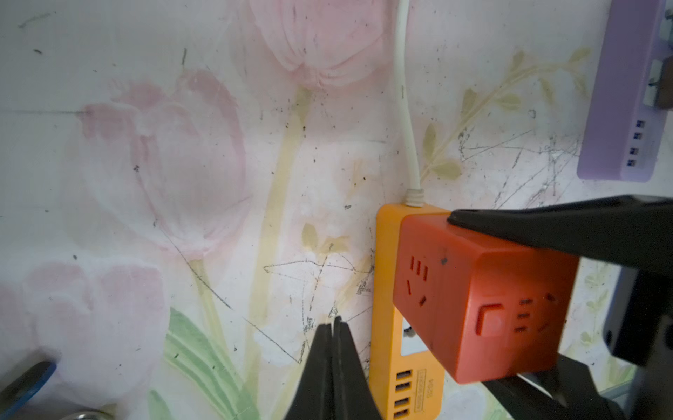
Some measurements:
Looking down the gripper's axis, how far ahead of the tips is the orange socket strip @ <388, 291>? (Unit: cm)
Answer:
6.2 cm.
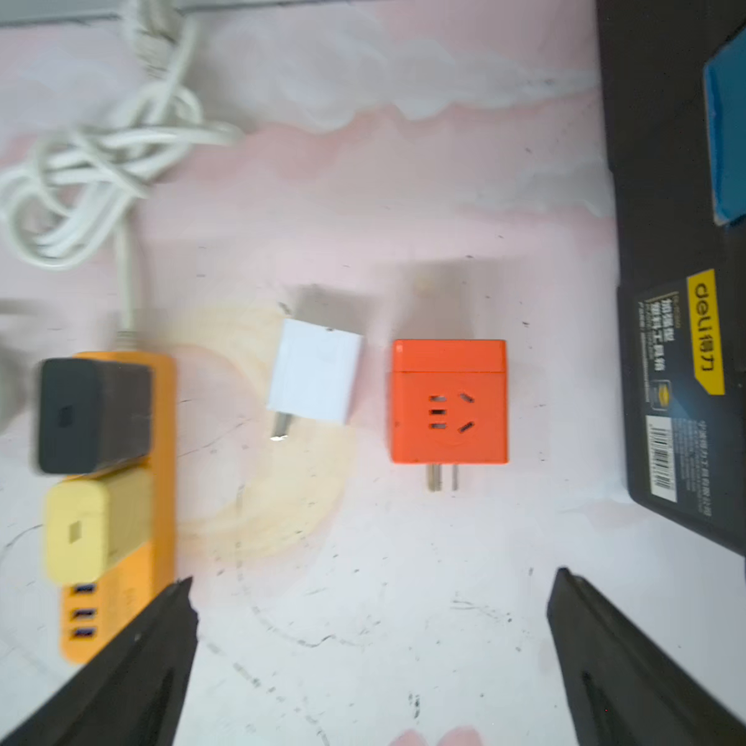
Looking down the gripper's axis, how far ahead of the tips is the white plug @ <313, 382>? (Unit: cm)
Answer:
15.1 cm.
